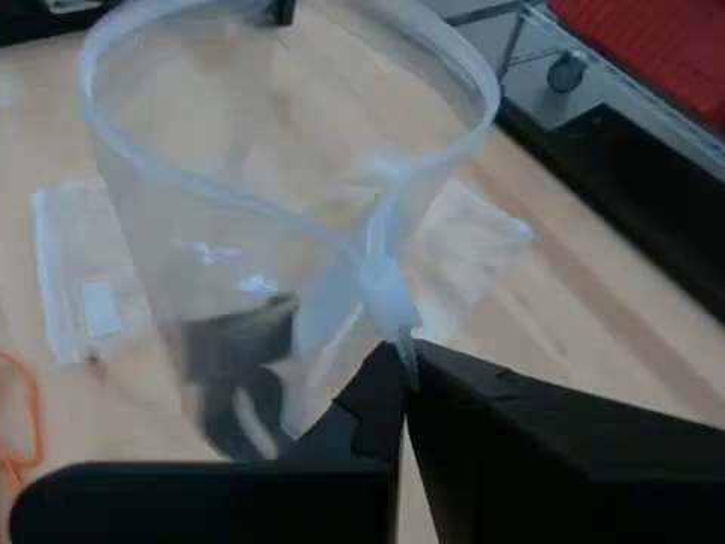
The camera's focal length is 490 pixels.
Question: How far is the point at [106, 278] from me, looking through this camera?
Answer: 0.346m

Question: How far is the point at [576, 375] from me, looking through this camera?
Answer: 0.344m

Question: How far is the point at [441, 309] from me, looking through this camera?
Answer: 0.362m

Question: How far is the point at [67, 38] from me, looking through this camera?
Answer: 0.503m

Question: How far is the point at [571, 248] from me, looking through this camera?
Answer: 0.412m

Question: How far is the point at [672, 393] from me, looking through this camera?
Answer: 0.344m

